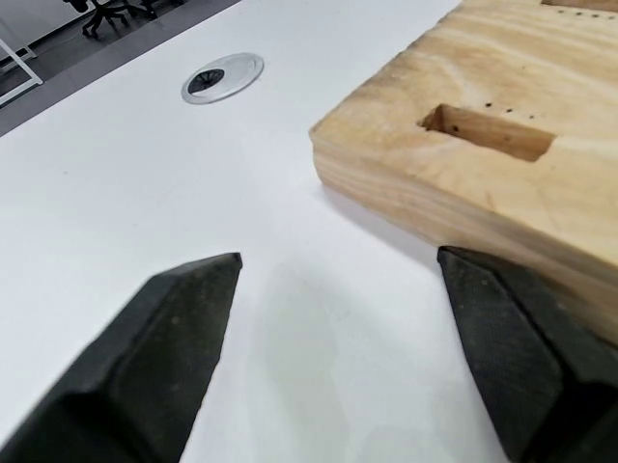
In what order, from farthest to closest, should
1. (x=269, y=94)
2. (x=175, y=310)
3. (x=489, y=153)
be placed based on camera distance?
(x=269, y=94), (x=489, y=153), (x=175, y=310)

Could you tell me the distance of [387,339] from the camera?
0.098m

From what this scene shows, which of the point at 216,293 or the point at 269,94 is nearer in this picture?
the point at 216,293

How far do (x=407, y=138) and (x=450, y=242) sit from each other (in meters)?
0.039

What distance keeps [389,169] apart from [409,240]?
0.031 m

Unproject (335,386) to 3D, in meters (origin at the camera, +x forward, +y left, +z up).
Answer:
(0.094, -0.005, -0.045)

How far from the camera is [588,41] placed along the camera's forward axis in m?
0.110

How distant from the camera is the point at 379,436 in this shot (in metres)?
0.084

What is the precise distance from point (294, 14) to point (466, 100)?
0.252 meters

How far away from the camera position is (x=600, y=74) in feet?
0.321

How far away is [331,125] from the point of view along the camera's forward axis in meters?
0.120

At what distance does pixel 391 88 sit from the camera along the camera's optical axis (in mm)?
122

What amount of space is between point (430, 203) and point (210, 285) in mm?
72

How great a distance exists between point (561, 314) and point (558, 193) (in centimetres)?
3.6

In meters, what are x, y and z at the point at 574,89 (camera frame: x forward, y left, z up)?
(0.097, -0.086, 0.053)

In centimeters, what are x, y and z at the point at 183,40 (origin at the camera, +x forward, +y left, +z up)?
(30.1, 14.0, 21.3)

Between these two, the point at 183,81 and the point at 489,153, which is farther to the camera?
the point at 183,81

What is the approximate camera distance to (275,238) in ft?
0.432

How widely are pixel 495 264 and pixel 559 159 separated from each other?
3.8 centimetres

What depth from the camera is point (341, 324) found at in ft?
0.342

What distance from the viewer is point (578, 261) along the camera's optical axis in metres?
0.070

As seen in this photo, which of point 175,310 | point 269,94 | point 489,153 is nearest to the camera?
point 175,310

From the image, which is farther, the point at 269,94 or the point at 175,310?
the point at 269,94
